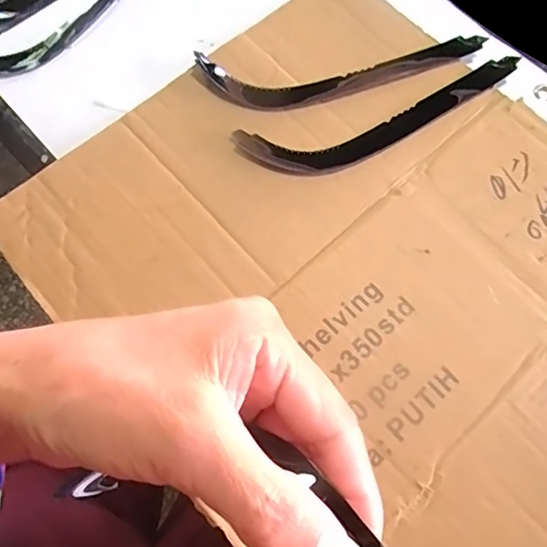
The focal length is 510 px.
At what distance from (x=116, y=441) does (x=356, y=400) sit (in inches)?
7.53

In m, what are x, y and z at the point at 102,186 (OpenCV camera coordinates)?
(-0.114, -0.058, 0.338)

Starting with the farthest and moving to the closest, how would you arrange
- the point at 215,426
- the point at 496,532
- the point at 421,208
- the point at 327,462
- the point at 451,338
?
the point at 421,208 → the point at 451,338 → the point at 496,532 → the point at 327,462 → the point at 215,426

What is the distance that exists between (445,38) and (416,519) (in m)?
0.338

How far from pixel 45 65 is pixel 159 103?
0.096 metres

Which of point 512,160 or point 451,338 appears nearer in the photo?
point 451,338

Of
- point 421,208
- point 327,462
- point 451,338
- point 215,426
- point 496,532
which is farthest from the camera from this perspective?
point 421,208

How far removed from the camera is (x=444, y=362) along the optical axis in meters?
0.306

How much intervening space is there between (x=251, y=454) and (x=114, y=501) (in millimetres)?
395

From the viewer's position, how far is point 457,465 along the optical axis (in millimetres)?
287

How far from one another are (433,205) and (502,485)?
17.6 cm

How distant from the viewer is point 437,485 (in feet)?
0.928

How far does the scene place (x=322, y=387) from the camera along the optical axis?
15.4cm

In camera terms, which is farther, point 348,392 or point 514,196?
point 514,196

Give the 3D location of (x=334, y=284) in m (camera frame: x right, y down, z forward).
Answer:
(0.039, 0.007, 0.322)

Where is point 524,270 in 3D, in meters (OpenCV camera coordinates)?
(0.162, -0.002, 0.327)

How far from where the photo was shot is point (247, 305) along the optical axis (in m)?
0.158

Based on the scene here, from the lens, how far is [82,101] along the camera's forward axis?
0.368 meters

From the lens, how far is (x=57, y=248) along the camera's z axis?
326 mm

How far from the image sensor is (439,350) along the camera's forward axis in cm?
30.9

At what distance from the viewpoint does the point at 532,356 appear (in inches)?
12.13

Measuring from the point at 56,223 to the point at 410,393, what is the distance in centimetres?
24.6

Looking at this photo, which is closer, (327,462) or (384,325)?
(327,462)
